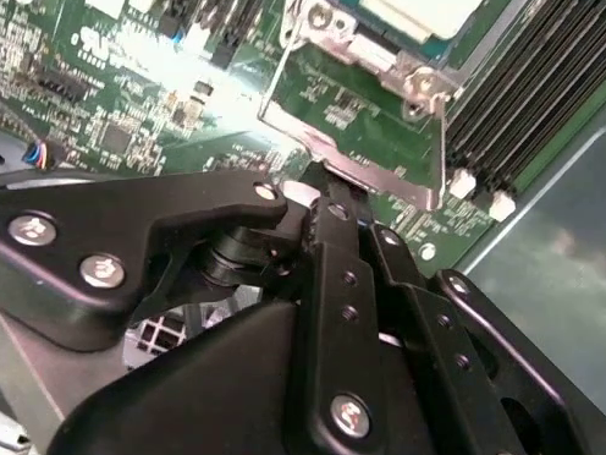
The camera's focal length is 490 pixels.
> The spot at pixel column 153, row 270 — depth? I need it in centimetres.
~9.7 centimeters
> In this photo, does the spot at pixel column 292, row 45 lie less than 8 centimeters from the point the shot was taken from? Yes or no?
no
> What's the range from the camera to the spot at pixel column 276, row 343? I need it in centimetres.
~8.2 centimeters
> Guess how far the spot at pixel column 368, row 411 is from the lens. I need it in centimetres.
~6.9 centimeters
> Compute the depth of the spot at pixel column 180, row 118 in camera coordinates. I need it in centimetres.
~19.8 centimeters
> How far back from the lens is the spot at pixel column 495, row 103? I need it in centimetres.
~19.0 centimeters
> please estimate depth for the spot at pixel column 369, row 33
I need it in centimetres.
~17.3 centimeters
